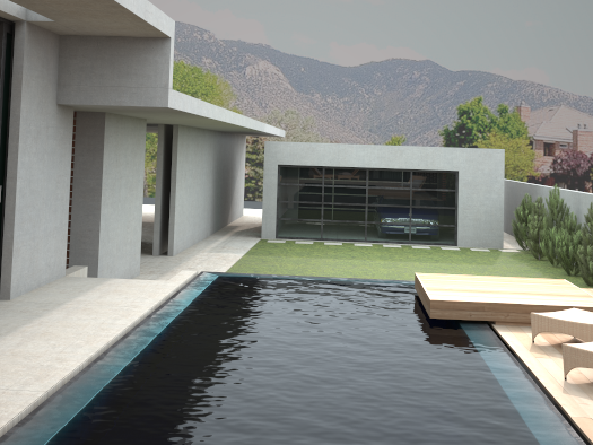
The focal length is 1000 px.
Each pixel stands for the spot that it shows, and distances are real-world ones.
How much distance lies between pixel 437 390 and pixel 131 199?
10.9m

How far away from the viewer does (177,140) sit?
22.8 metres

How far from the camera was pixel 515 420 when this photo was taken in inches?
292

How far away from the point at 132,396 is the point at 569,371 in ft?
12.0

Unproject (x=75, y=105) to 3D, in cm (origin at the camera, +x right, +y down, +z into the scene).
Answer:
(-302, -158, 1344)

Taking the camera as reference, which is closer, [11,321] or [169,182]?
[11,321]

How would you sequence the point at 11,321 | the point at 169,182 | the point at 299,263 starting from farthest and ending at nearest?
the point at 169,182 > the point at 299,263 > the point at 11,321

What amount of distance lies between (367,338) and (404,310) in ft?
6.52

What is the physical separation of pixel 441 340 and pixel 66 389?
13.5 ft

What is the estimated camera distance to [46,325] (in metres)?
10.3

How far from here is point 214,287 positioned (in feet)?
44.5

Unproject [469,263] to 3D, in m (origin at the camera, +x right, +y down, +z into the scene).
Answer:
(4.06, 0.93, 24.08)

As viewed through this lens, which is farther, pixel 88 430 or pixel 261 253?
pixel 261 253

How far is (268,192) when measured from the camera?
28.8 m

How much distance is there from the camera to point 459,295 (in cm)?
1186

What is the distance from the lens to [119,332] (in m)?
10.1

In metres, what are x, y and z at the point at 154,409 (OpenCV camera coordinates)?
(-1.01, 1.30, 7.29)

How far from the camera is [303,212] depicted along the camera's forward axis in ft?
94.9

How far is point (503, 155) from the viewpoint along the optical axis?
2839 cm

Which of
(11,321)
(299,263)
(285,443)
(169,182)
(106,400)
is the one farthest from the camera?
(169,182)

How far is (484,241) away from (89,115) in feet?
51.0

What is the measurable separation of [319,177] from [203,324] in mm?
18313
